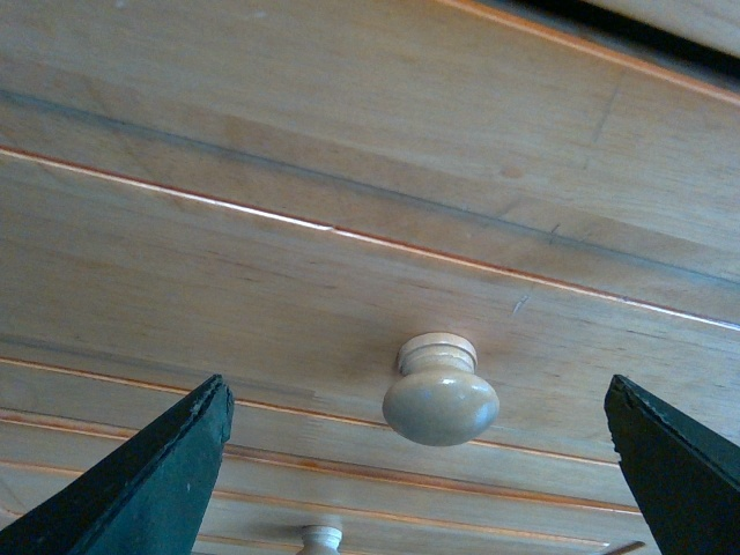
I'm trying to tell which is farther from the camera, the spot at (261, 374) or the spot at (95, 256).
The spot at (261, 374).
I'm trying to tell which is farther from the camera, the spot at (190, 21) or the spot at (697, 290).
The spot at (697, 290).
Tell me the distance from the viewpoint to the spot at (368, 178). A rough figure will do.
77 millimetres.
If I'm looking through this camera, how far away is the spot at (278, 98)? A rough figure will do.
68 millimetres.
